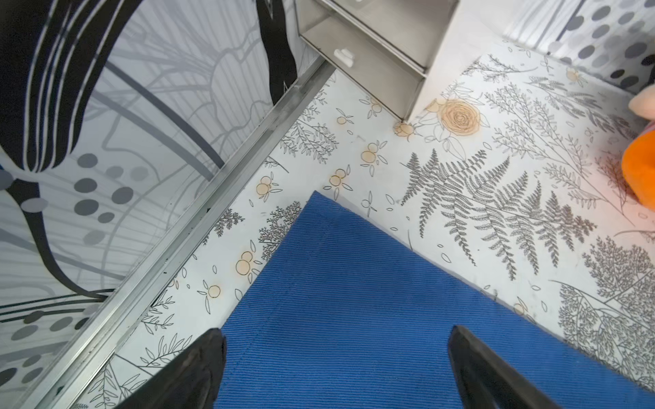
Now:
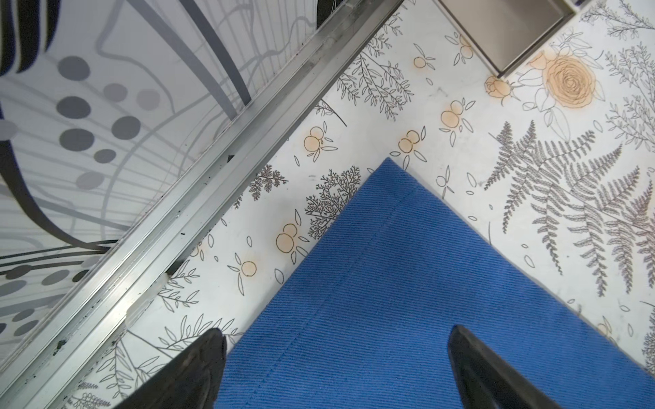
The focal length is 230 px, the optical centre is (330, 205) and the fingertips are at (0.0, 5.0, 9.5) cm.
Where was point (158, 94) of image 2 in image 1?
[146, 169]
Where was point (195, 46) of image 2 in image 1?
[172, 134]
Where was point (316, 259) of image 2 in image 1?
[266, 276]
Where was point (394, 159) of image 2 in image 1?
[325, 191]
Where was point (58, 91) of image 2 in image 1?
[76, 176]
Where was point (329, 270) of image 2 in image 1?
[277, 283]
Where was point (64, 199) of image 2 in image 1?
[73, 253]
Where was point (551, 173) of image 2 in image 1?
[454, 186]
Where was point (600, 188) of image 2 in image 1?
[497, 192]
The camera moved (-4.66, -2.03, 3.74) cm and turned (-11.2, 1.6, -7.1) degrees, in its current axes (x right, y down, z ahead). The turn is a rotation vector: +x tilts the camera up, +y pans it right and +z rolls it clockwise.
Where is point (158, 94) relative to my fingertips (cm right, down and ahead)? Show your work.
Same point in image 1: (146, 169)
Lens distortion: small
Without the rotation = (146, 169) rotated by (11.2, -1.6, 7.1) degrees = (132, 94)
Disparity in x = 132 − 158 = -26 px
Pixels from centre = 132 − 330 = -198 px
Depth = (focal length × move right − pixels from centre × move ahead) / disparity = (230 × (-4.66) − (-198) × 3.74) / (-26) = (-1071.8 − (-740.52)) / (-26) = -331.28 / (-26) = 12.7 cm
Right of the camera ≈ -9.6 cm
Down from the camera ≈ -5.8 cm
Offset = (right, down, depth) − fingertips = (-9.6, -5.8, 12.7) − (0.0, 5.0, 9.5) = (-9.6, -10.8, 3.2) cm
Between the fingers? no
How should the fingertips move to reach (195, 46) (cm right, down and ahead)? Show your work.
Same point in image 1: (172, 134)
Lens distortion: small
Without the rotation = (172, 134) rotated by (11.2, -1.6, 7.1) degrees = (161, 56)
Disparity in x = 161 − 195 = -34 px
Pixels from centre = 161 − 330 = -169 px
Depth = (focal length × move right − pixels from centre × move ahead) / disparity = (230 × (-4.66) − (-169) × 3.74) / (-34) = (-1071.8 − (-632.06)) / (-34) = -439.74 / (-34) = 12.9 cm
Right of the camera ≈ -7.6 cm
Down from the camera ≈ -8.4 cm
Offset = (right, down, depth) − fingertips = (-7.6, -8.4, 12.9) − (0.0, 5.0, 9.5) = (-7.6, -13.4, 3.4) cm
Between the fingers? no
